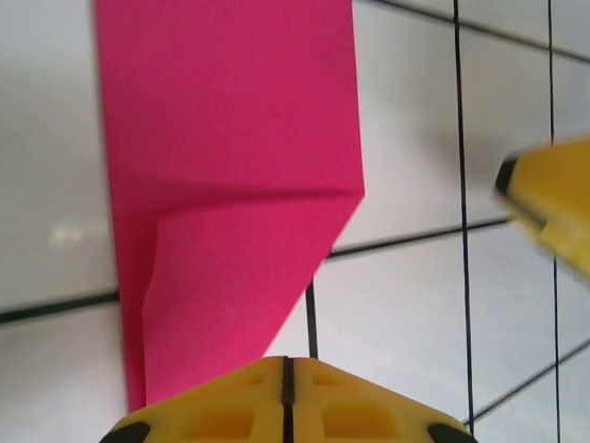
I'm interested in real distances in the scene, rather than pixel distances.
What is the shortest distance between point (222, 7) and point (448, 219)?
137 mm

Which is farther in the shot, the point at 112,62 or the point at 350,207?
the point at 350,207

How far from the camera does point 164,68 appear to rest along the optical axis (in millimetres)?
120

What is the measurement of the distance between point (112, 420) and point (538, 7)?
0.988 ft

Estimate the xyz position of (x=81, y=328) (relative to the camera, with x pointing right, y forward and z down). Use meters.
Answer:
(-0.056, 0.108, 0.028)

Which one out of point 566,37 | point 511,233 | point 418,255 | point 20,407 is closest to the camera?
point 20,407

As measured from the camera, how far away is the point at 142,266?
0.385 ft

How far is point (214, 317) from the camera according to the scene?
131 mm

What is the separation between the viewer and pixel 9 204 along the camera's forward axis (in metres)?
0.098

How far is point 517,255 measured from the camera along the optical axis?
0.800 feet

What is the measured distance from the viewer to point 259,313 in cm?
14.1

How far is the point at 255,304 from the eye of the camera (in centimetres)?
14.0

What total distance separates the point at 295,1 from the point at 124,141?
7.9cm

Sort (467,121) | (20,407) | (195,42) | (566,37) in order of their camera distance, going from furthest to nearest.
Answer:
(566,37) > (467,121) > (195,42) > (20,407)

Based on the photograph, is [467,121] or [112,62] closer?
[112,62]

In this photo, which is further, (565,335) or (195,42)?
(565,335)

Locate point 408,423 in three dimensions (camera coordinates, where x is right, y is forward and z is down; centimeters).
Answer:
(1.7, 6.5, 3.1)

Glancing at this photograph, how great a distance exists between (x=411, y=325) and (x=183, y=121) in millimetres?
131

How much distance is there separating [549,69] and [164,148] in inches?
9.93

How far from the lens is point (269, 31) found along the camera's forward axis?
14.1cm

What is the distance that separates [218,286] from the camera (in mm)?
131

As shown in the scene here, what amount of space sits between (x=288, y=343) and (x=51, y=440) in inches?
2.98

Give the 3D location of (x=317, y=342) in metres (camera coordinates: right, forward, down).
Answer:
(0.008, 0.156, 0.045)
